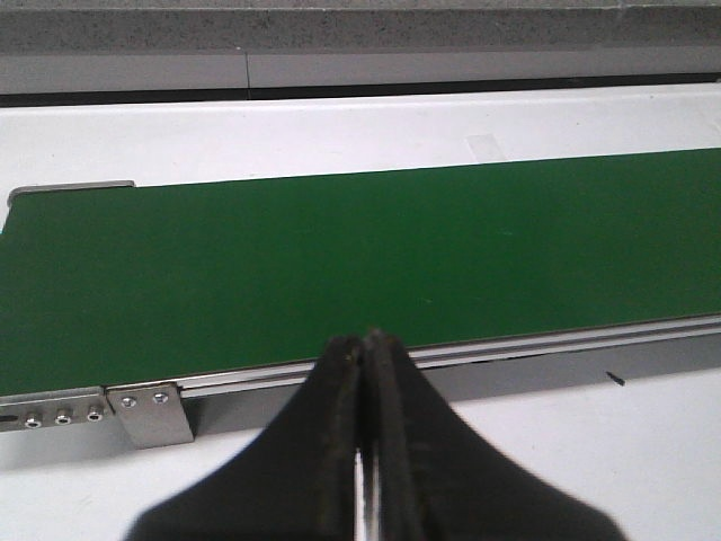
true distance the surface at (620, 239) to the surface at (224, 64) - 39.3 centimeters
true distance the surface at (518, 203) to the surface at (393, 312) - 13.5 centimeters
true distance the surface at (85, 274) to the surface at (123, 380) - 8.0 centimeters
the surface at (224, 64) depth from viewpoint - 54.5 centimeters
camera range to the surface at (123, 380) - 28.2 centimeters
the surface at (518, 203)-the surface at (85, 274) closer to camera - The surface at (85, 274)
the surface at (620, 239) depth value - 37.3 centimeters
